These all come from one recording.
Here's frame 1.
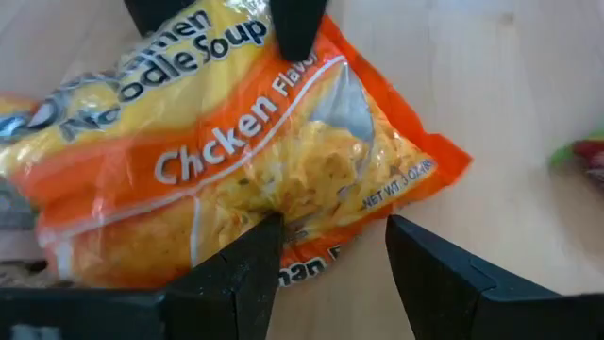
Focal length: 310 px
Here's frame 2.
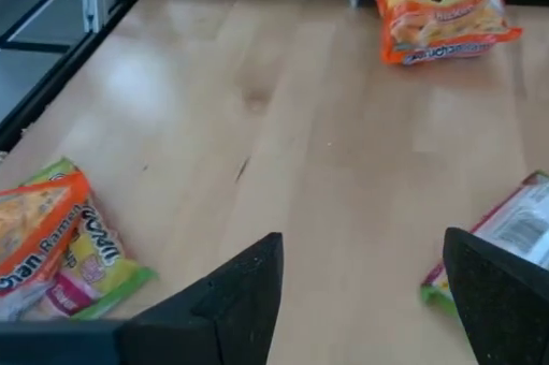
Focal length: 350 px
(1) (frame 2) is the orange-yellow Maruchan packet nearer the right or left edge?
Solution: right
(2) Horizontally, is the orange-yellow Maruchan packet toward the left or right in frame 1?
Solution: left
